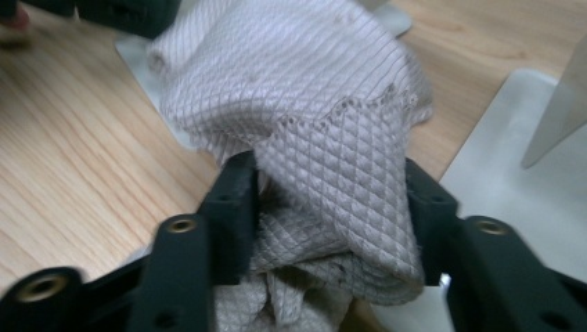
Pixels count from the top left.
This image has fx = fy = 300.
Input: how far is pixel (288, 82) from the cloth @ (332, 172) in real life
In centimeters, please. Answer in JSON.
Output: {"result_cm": 3}
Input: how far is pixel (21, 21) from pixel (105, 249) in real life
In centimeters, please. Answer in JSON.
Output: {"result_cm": 14}
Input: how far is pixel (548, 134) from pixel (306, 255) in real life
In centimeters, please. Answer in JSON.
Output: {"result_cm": 12}
